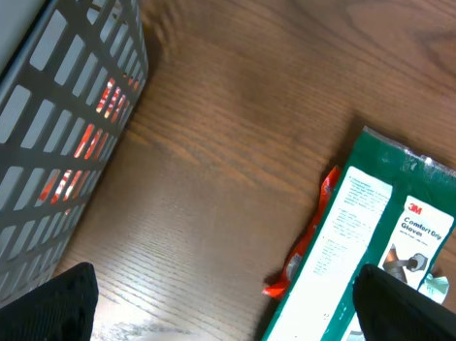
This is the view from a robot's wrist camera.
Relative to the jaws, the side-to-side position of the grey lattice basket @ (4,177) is 109 mm left.
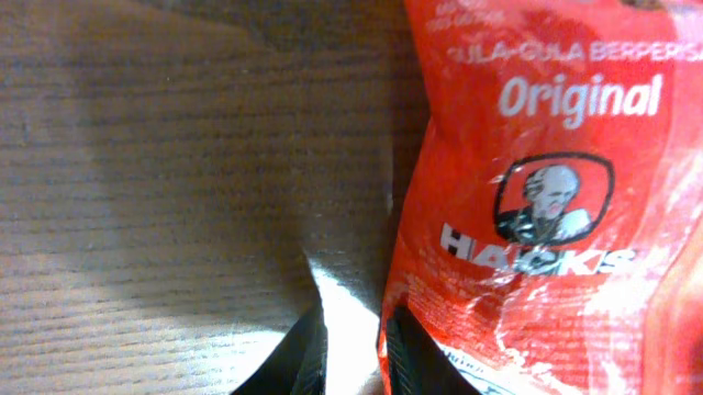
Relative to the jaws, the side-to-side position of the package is 42 mm right.
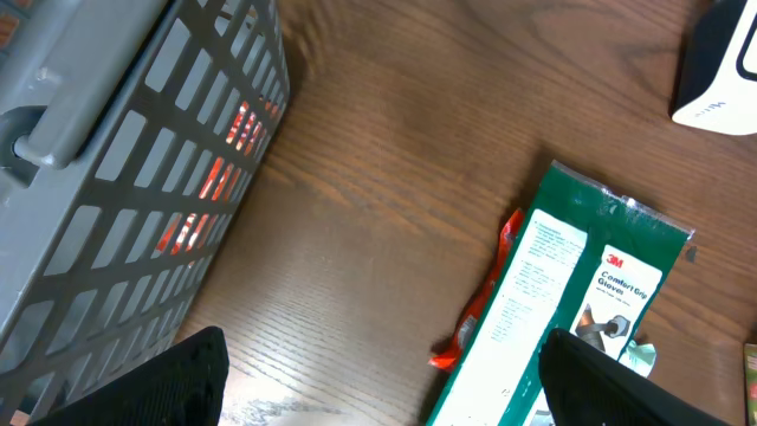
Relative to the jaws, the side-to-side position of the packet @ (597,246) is 187 mm right.
